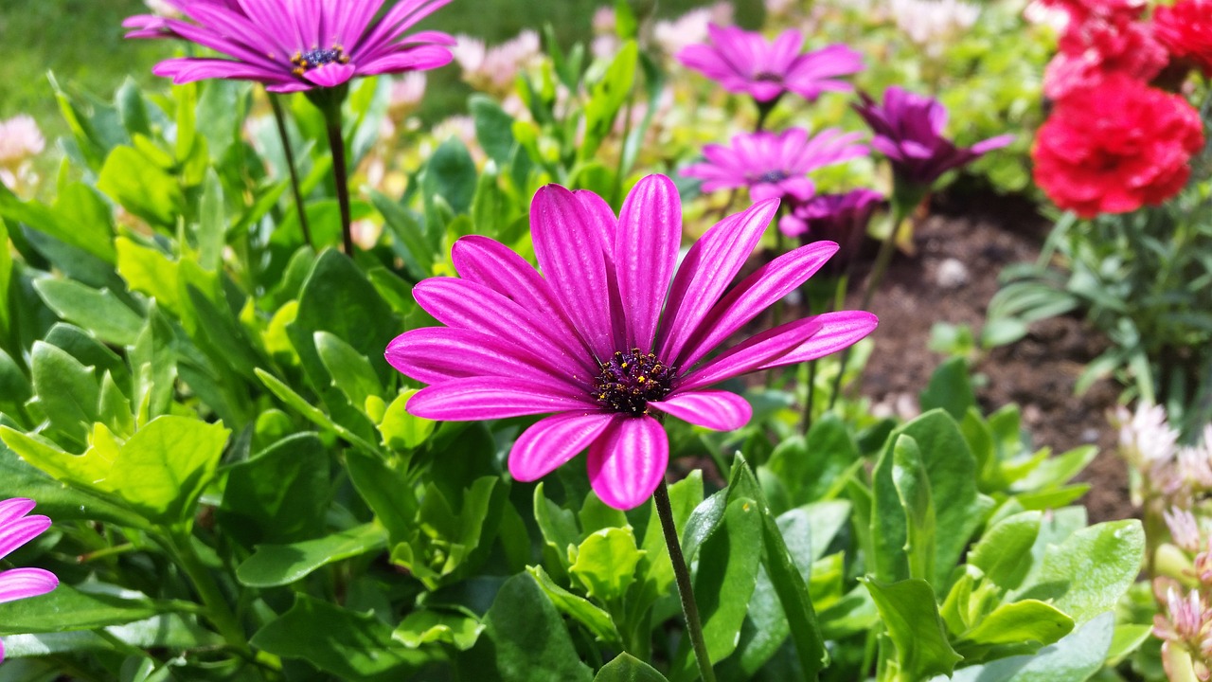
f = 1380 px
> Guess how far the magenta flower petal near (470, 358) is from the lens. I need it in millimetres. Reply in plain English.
Its depth is about 182mm.
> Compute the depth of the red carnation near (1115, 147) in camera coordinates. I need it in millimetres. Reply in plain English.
Around 335mm.
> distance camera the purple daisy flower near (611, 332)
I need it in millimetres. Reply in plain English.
The camera is 197mm from the purple daisy flower near (611, 332).
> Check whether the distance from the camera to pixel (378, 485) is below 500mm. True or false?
True.
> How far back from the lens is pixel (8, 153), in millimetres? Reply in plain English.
Depth: 335mm.
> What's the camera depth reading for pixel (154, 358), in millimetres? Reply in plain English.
227mm or so.
